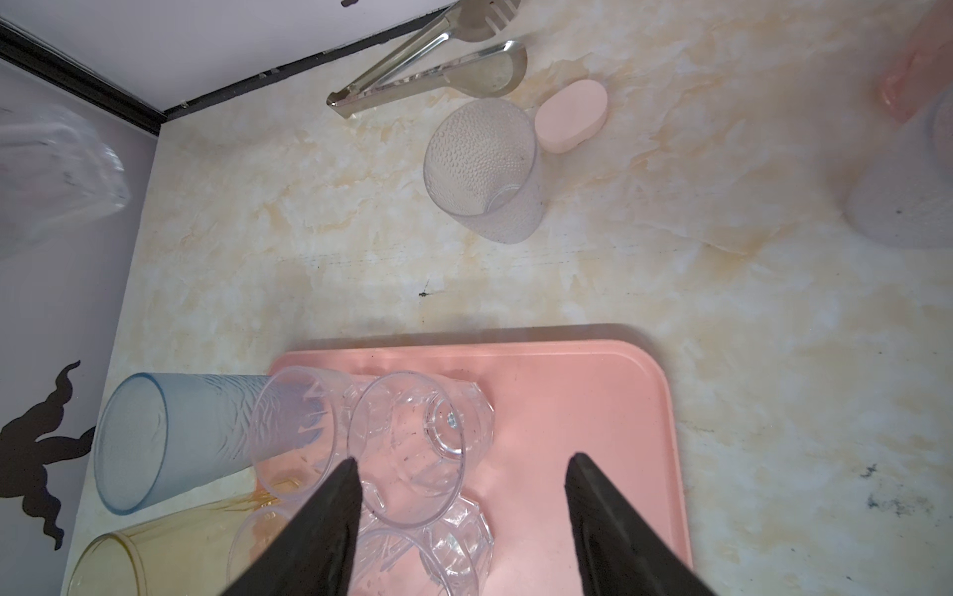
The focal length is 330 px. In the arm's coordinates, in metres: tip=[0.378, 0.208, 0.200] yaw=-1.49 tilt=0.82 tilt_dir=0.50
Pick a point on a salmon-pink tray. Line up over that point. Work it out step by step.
Salmon-pink tray: at (577, 396)
Going straight down, the gripper lands at: (554, 413)
Offset right in the image ≈ 0.018 m
Offset up in the image ≈ 0.012 m
Image right, in the arm's axes = (cos(yaw), sin(yaw)) = (cos(-1.49), sin(-1.49)) = (0.081, -0.997)
Image up, in the arm's axes = (-sin(yaw), cos(yaw)) = (0.997, 0.081)
Move = offset right × image right + offset up × image up = 0.018 × (0.081, -0.997) + 0.012 × (0.997, 0.081) = (0.013, -0.017) m
Target = tip + move = (0.378, 0.208) + (0.013, -0.017) = (0.391, 0.191) m
Length of the move = √(0.013² + (-0.017)²) = 0.021 m
Already lined up (within 0.02 m)? 0.021 ≥ 0.02, so no
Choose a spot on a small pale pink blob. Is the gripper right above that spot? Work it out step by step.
Small pale pink blob: at (571, 116)
Going straight down, the gripper lands at: (554, 413)
Offset right in the image ≈ 0.035 m
Offset up in the image ≈ 0.215 m
Image right, in the arm's axes = (cos(yaw), sin(yaw)) = (cos(-1.49), sin(-1.49)) = (0.081, -0.997)
Image up, in the arm's axes = (-sin(yaw), cos(yaw)) = (0.997, 0.081)
Move = offset right × image right + offset up × image up = 0.035 × (0.081, -0.997) + 0.215 × (0.997, 0.081) = (0.217, -0.017) m
Target = tip + move = (0.378, 0.208) + (0.217, -0.017) = (0.595, 0.191) m
Length of the move = √(0.217² + (-0.017)²) = 0.218 m
Lined up (within 0.02 m)? 0.218 ≥ 0.02, so no
